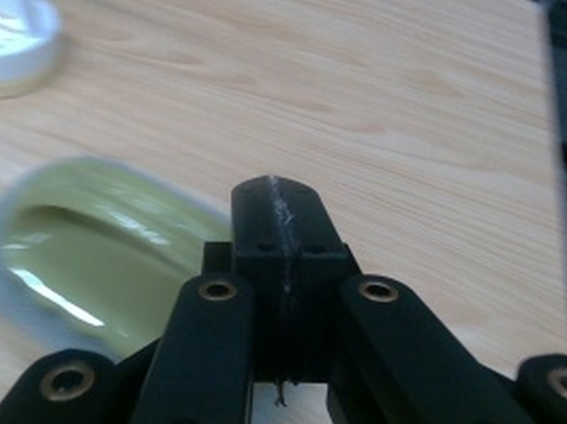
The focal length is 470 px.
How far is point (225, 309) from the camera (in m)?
0.07
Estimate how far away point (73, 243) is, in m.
0.20
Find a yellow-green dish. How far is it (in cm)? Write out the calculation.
Pixel: (105, 234)
Endpoints: (58, 307), (149, 178)
Span in the image = √((149 − 58)² + (307 − 178)²) = 158 px
Real span ≈ 7.2 cm
Depth = focal length × real span / span in the image = 470 × 7.2 / 158 = 21.4 cm
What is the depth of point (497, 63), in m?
0.34
